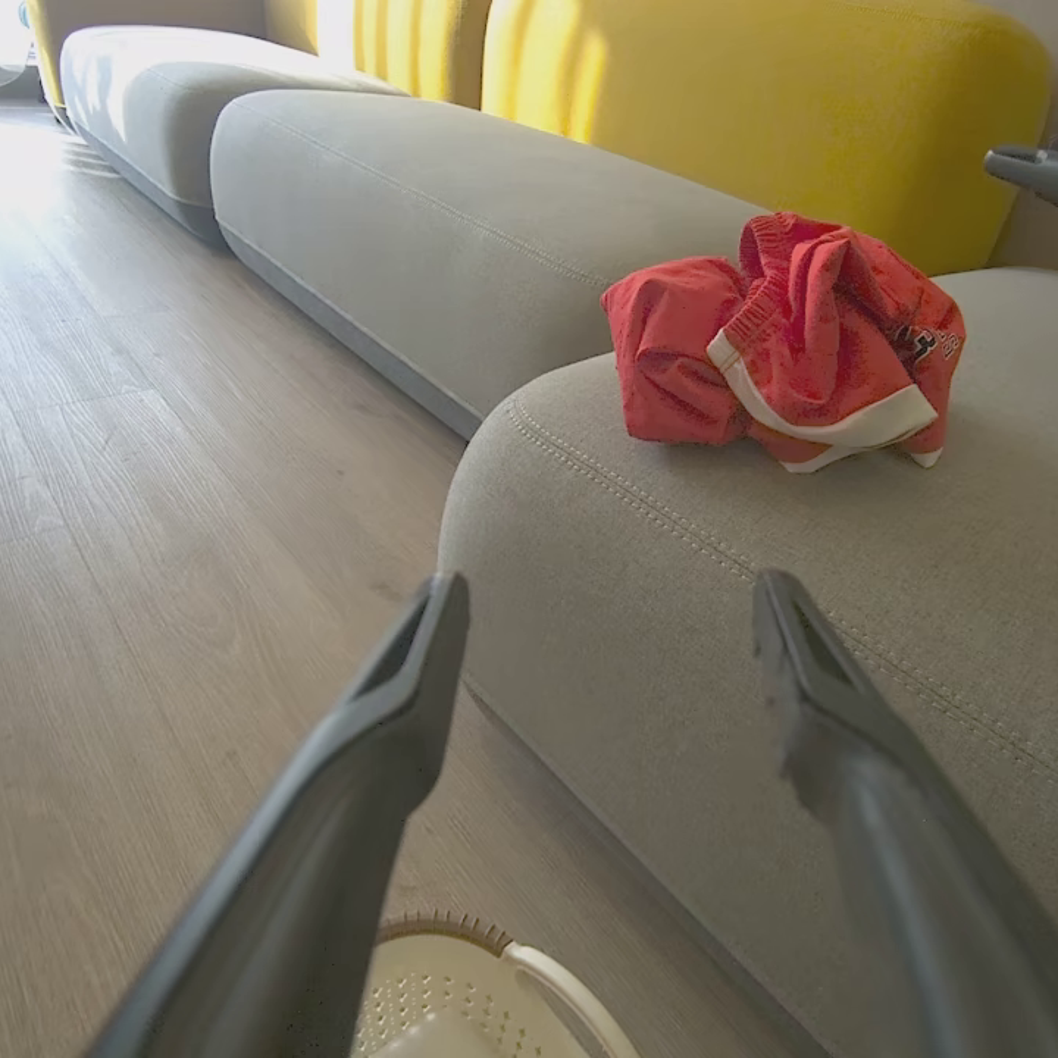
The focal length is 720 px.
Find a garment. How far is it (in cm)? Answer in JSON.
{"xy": [788, 350], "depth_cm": 39.6}
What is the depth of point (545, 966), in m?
0.367
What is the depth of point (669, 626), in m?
0.405
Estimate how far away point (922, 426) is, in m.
0.416
